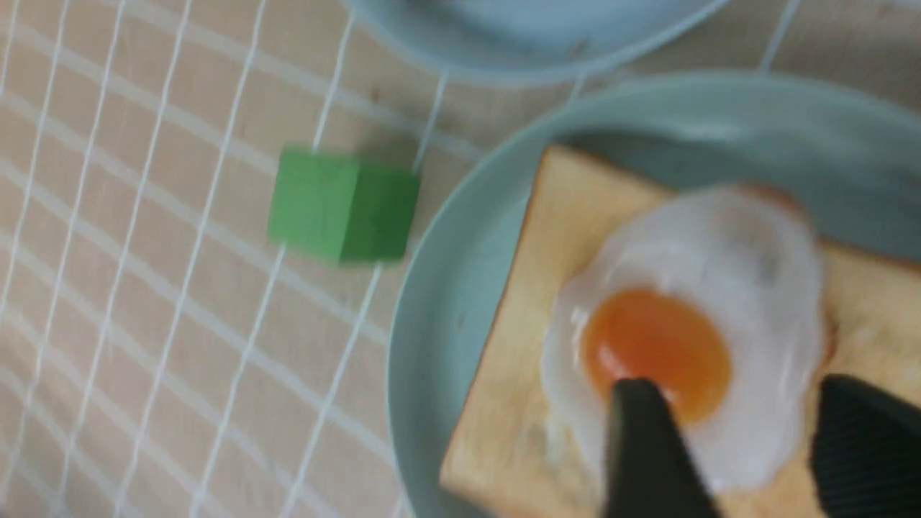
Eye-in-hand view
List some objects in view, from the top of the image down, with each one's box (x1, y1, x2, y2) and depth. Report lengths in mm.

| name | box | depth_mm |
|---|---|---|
| light blue plate | [347, 0, 730, 86] | 209 |
| light blue plate | [388, 73, 921, 518] | 162 |
| bread slice | [440, 146, 921, 518] | 200 |
| green cube | [268, 146, 419, 263] | 212 |

